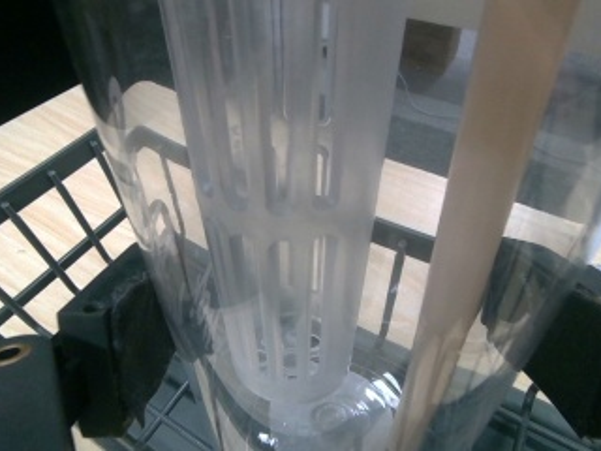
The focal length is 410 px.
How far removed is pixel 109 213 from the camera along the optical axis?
27.9 cm

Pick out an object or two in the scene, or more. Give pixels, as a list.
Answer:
- bottle (297, 188)

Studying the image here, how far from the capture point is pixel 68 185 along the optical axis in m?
0.30

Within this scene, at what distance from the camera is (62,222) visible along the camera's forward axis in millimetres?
275

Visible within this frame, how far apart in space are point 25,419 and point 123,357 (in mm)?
19

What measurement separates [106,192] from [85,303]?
25.3cm

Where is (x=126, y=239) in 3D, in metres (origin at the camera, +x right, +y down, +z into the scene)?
(-0.112, 0.009, 0.263)

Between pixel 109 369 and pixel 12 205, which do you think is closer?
pixel 109 369

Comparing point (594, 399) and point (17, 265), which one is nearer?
point (594, 399)

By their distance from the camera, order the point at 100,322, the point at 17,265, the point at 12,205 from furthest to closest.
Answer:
1. the point at 17,265
2. the point at 12,205
3. the point at 100,322

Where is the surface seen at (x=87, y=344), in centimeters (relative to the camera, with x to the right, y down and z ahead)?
(-3.4, 1.9, 6.4)

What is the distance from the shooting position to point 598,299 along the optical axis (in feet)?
0.22

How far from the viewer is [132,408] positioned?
7.1 centimetres

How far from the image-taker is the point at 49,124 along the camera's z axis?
0.36 m

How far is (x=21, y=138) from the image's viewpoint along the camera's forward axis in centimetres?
34.8

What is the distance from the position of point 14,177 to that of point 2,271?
0.320 ft

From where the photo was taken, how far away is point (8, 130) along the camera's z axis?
1.169 feet

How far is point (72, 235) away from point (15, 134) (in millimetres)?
157
